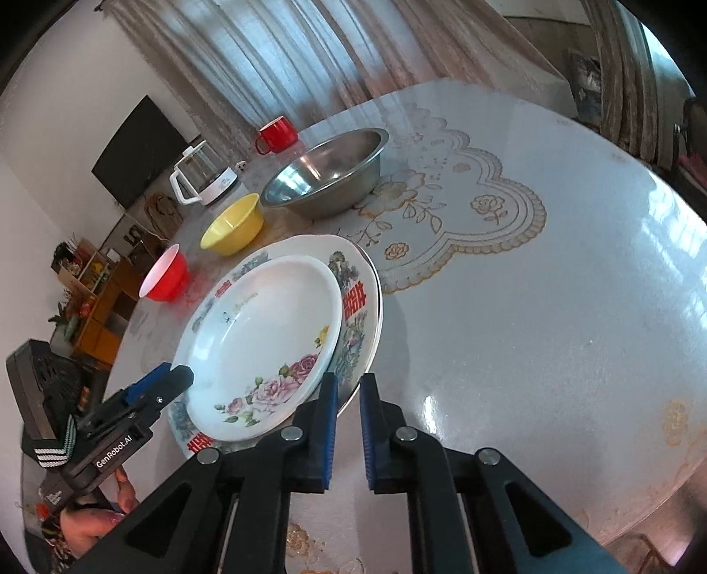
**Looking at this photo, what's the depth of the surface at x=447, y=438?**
The camera is 13.2 cm from the surface at x=447, y=438.

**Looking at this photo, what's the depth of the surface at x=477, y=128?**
The camera is 30.1 cm from the surface at x=477, y=128.

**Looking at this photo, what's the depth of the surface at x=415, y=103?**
The camera is 46.6 cm from the surface at x=415, y=103.

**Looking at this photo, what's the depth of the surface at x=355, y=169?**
The camera is 24.0 cm from the surface at x=355, y=169.

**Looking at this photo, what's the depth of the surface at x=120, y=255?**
The camera is 226.1 cm from the surface at x=120, y=255.

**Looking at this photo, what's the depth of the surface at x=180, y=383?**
The camera is 17.7 cm from the surface at x=180, y=383.

